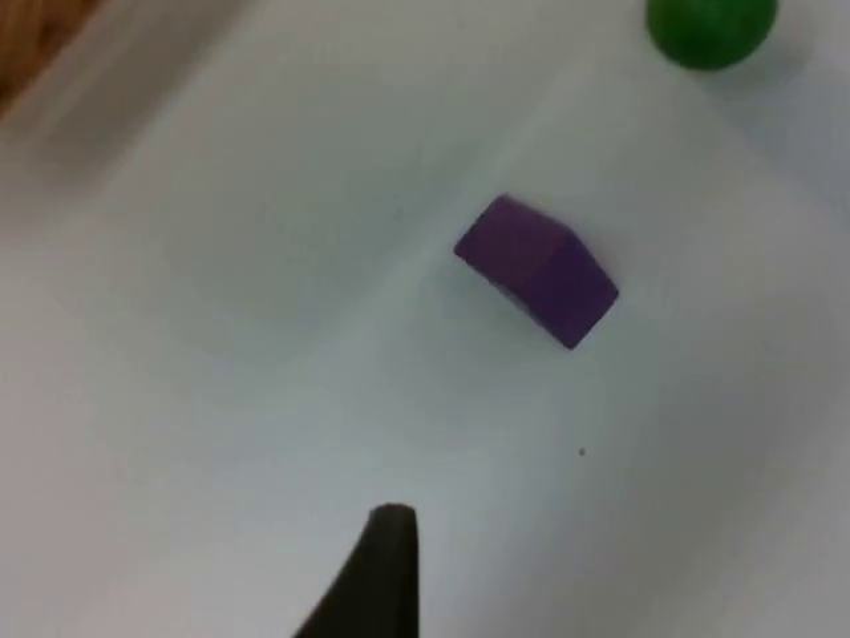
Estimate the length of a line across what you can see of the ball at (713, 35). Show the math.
Real size: about 4.0 cm
Edges: (650, 35), (768, 35)
Apparent size = 768 - 650 = 118 px
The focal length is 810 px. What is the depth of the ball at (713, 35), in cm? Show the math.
Distance from the camera = focal length * real size / apparent size = 810 * 4.0 / 118 = 27.5 cm
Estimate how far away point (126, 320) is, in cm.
30.2
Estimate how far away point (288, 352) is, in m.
0.301
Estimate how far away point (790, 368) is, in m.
0.299
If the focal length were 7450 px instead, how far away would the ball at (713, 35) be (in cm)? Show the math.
Distance from the camera = focal length * real size / apparent size = 7450 * 4.0 / 118 = 252.5 cm
